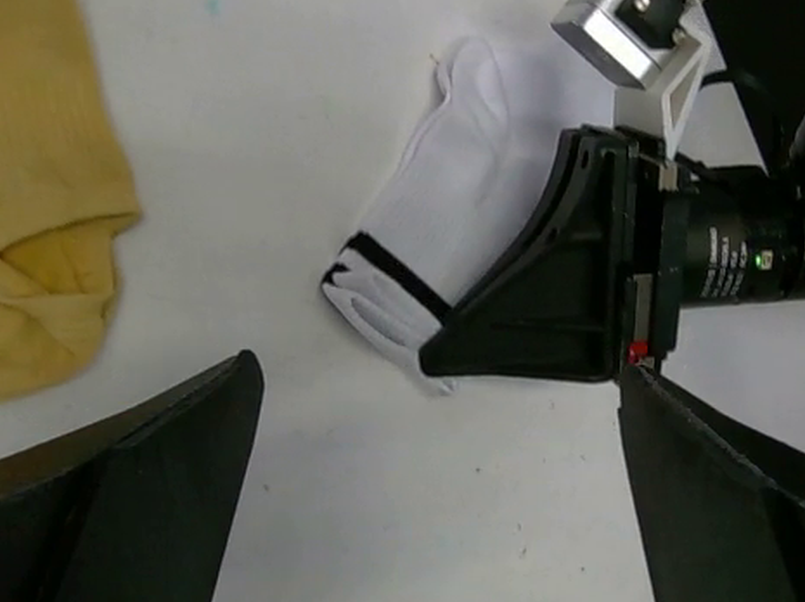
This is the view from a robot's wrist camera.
Question: A horizontal scan of the image sees the mustard-yellow sock located at (23, 179) before the white sock located at (461, 196). At which edge, left or right, does the scan finish?
Answer: right

Question: Which horizontal direction in the image must a gripper holding the mustard-yellow sock located at (23, 179) go to deliver it to the white sock located at (461, 196), right or left?
Answer: right

Question: Would a student be correct in claiming the camera is closer to the white sock located at (461, 196) than to the mustard-yellow sock located at (23, 179)?
Answer: no

Question: If the white sock located at (461, 196) were moved to exactly where the mustard-yellow sock located at (23, 179) is, would it look bigger in the photo?
Answer: yes

